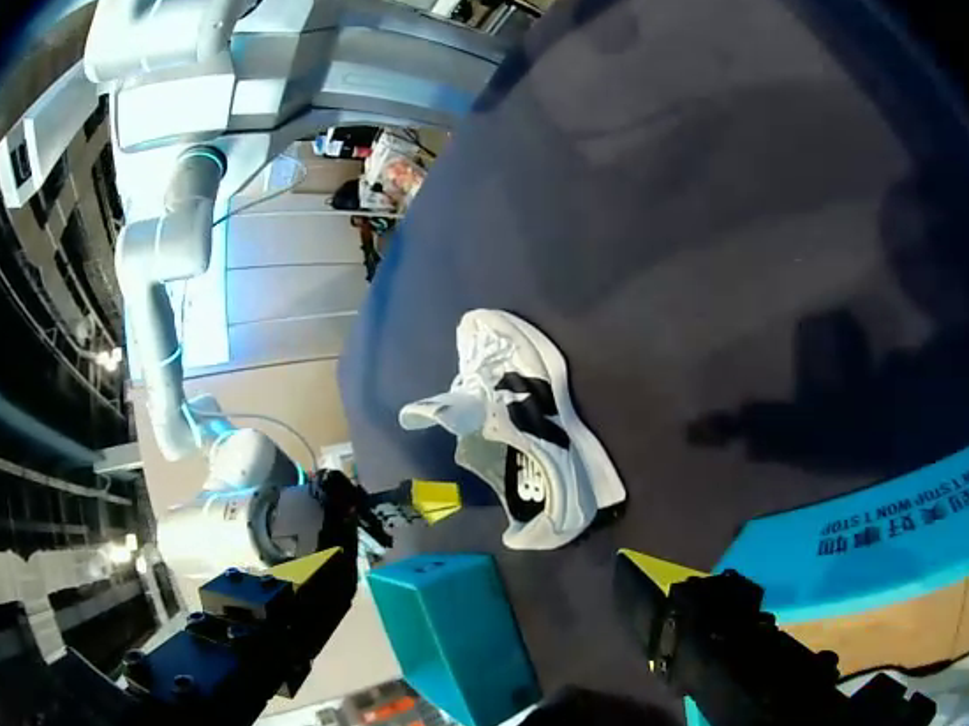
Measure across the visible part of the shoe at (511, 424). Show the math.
True span ≈ 20.2 cm
Opposite edges: (459, 364), (592, 517)
Span in the image = √((592 − 459)² + (517 − 364)²) = 203 px
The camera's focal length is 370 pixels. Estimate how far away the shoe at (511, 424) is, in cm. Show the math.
Depth = focal length × true span ÷ span in the image = 370 × 20.2 ÷ 203 = 36.8 cm
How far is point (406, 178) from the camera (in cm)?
197.1
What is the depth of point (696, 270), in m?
0.252
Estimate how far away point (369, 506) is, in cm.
31.0
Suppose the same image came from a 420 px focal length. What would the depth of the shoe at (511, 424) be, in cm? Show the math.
Depth = focal length × true span ÷ span in the image = 420 × 20.2 ÷ 203 = 41.8 cm
